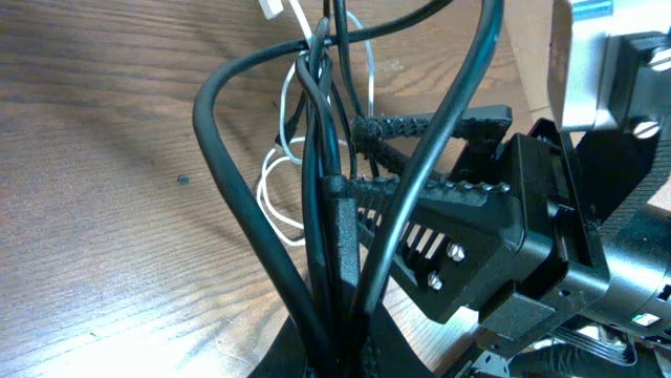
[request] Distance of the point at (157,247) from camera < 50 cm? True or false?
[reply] True
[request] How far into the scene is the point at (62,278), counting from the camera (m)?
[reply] 0.23 m
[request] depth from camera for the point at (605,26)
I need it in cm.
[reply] 9 cm
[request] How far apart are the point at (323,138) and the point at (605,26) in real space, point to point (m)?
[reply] 0.08 m
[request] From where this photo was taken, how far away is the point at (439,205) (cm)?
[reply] 12 cm
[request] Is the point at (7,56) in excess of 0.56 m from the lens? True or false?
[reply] False
